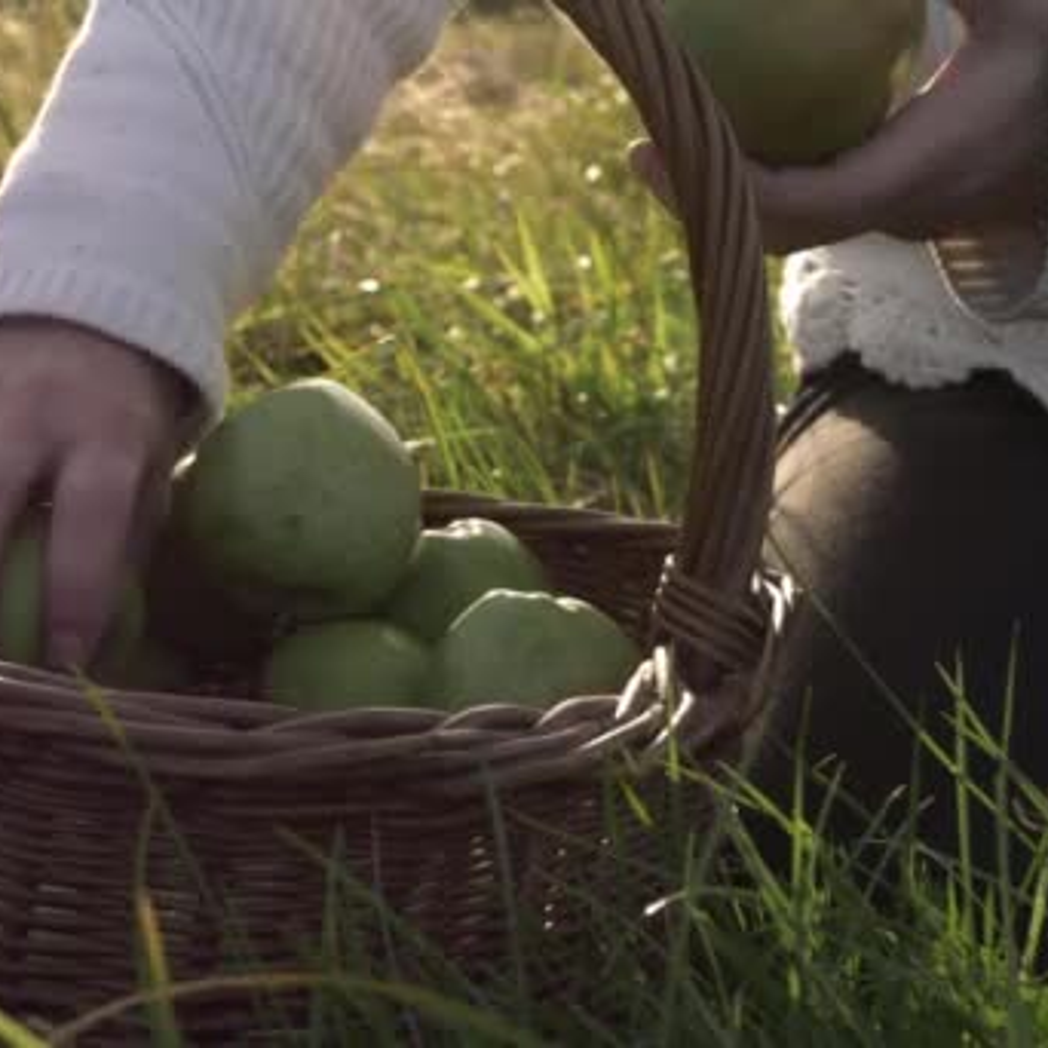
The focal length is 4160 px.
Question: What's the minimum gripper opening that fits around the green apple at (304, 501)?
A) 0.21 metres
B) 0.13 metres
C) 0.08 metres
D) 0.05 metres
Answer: C)

